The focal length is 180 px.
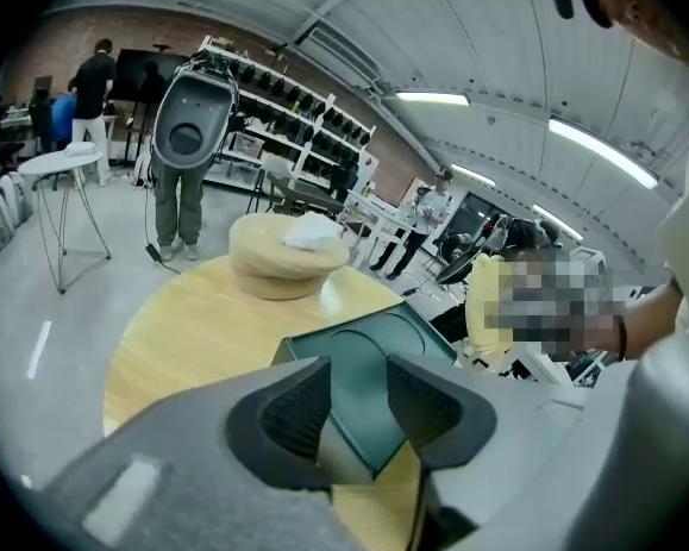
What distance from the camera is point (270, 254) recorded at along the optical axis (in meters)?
0.243

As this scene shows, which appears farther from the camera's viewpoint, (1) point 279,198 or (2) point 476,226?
(2) point 476,226

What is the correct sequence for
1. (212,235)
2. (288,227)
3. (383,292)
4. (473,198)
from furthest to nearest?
(473,198) → (212,235) → (383,292) → (288,227)

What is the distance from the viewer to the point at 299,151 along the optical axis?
8.582ft

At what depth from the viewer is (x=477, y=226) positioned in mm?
4596

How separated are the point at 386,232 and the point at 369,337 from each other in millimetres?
1981

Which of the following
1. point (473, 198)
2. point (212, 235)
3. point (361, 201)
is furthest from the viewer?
point (473, 198)

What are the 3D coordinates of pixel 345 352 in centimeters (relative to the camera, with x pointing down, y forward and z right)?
(9.0, 20.0, 0.1)

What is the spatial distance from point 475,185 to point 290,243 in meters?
6.488

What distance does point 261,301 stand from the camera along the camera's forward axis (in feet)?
0.930

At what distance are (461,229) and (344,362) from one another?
20.541 feet

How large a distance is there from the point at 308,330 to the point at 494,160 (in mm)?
4883

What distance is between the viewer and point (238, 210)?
2090mm

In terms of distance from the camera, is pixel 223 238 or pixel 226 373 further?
pixel 223 238

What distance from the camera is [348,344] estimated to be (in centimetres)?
21.1

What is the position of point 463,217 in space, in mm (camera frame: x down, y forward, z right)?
(-1863, 4865, 3782)

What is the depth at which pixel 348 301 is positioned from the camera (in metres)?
0.395

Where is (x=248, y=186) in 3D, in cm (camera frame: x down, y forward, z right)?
(-140.7, 250.2, -154.9)

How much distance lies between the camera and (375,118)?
3146 millimetres

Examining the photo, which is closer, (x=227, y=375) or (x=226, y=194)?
(x=227, y=375)

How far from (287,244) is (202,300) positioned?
158mm

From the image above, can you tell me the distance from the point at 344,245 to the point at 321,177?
10.827 feet

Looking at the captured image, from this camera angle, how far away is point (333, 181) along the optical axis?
9.115ft
